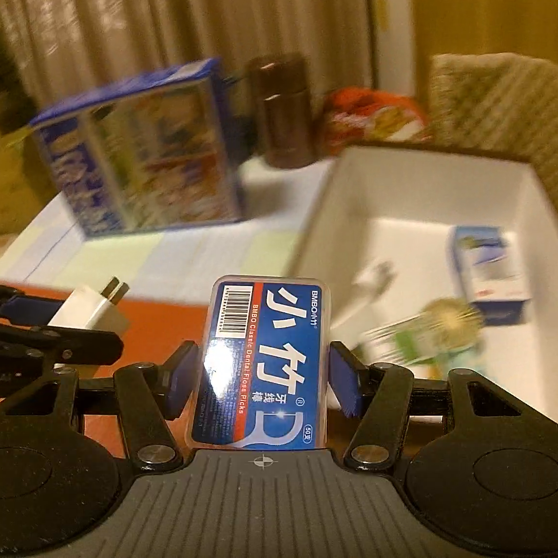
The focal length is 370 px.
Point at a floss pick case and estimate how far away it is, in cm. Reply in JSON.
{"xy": [266, 362], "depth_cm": 12.7}
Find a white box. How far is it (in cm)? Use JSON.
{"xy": [541, 235], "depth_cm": 30.6}
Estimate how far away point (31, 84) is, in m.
1.576
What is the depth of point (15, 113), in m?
1.592
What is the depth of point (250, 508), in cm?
4.6
